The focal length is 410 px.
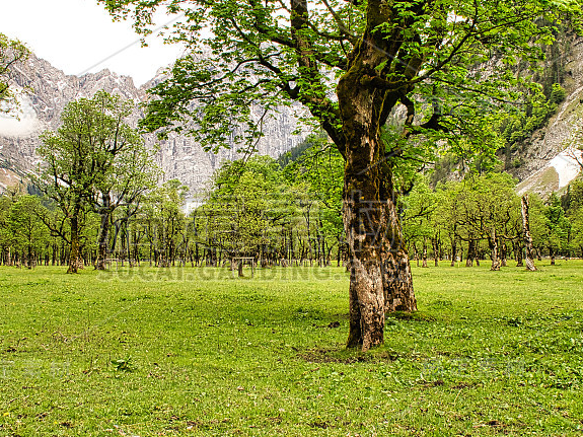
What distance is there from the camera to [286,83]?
51.9ft

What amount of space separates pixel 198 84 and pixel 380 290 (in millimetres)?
10323

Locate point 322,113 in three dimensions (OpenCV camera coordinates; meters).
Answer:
(1.09, -3.87, 15.36)

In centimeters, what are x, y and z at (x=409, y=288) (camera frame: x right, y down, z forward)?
(514, 313, 1856)

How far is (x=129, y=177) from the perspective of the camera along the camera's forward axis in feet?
170

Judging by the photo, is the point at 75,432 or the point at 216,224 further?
the point at 216,224

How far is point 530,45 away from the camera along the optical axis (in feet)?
49.8

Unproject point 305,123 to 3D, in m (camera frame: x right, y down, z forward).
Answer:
(0.54, -4.06, 17.74)

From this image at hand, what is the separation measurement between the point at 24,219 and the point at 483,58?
75.6 meters

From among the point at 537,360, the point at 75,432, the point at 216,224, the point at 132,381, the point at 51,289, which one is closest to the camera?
the point at 75,432

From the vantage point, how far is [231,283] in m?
37.3

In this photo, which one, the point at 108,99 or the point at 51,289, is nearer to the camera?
the point at 51,289

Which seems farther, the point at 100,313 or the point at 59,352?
the point at 100,313

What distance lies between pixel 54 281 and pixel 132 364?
28.9 meters

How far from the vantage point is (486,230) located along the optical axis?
62320 mm

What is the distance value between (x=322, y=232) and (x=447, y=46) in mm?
54594

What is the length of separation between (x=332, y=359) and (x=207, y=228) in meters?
60.8

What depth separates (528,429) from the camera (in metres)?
6.54

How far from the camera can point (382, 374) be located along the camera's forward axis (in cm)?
938

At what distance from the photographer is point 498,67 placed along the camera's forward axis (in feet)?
52.1

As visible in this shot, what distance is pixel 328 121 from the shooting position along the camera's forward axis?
15923mm

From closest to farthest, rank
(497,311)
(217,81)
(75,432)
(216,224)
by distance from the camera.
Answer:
(75,432), (217,81), (497,311), (216,224)

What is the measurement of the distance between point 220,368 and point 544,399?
661 cm
